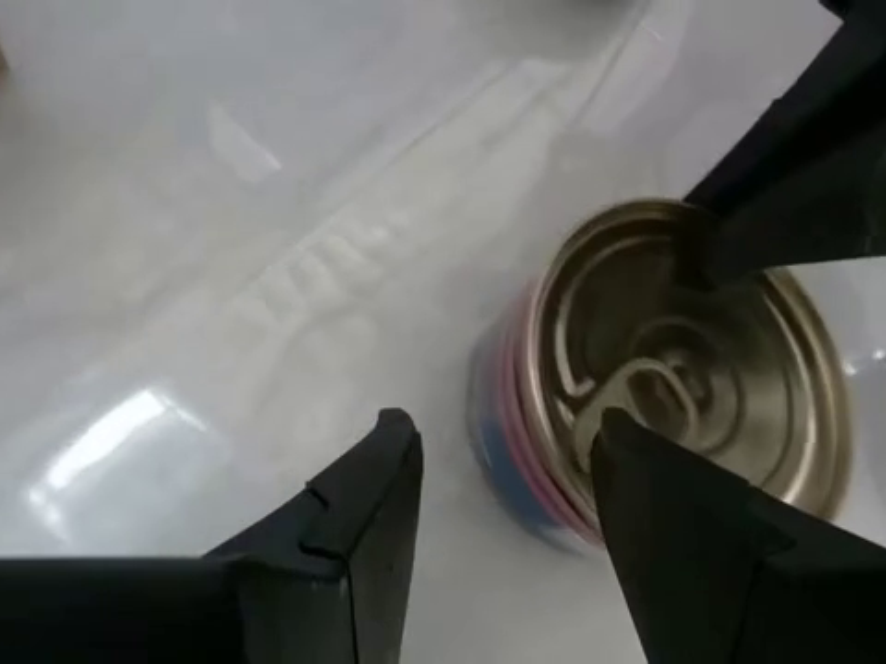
> How far would the fingers have to move in a straight line to touch the can at pixel (711, 360)? Answer in centimeters.
6.4 cm.
